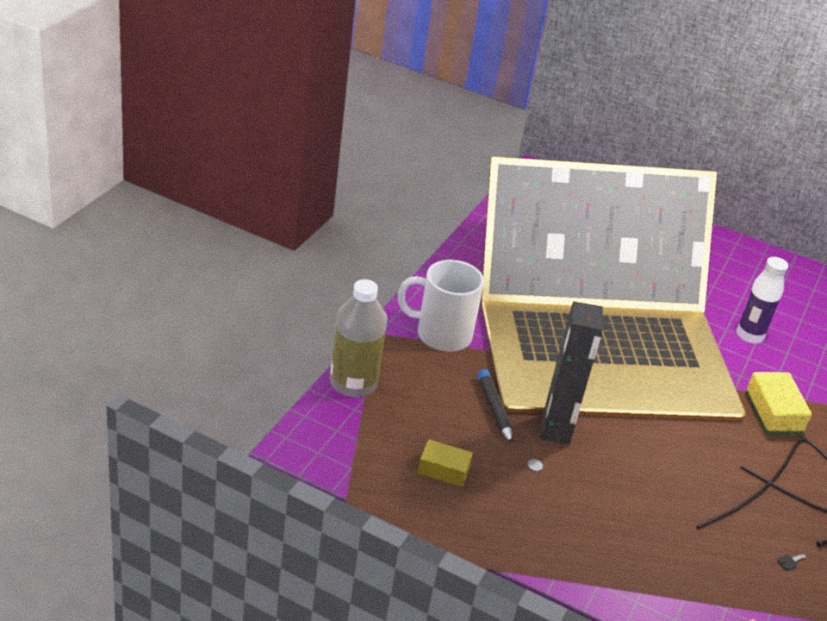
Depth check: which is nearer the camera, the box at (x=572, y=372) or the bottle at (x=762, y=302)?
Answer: Comparing the box at (x=572, y=372) and the bottle at (x=762, y=302), the smaller distance from the camera belongs to the box.
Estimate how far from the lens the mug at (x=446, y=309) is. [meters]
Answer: The mug at (x=446, y=309) has a depth from the camera of 1.71 m.
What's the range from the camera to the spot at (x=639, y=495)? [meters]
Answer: The photo places the spot at (x=639, y=495) at a depth of 1.58 m.
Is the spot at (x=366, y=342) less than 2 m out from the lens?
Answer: yes
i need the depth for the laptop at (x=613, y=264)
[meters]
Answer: The photo places the laptop at (x=613, y=264) at a depth of 1.86 m.
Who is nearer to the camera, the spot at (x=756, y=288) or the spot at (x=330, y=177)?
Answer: Of the spot at (x=756, y=288) and the spot at (x=330, y=177), the one in front from the camera's view is the spot at (x=756, y=288).
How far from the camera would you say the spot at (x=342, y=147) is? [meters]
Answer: The camera sees the spot at (x=342, y=147) at a depth of 3.35 m.
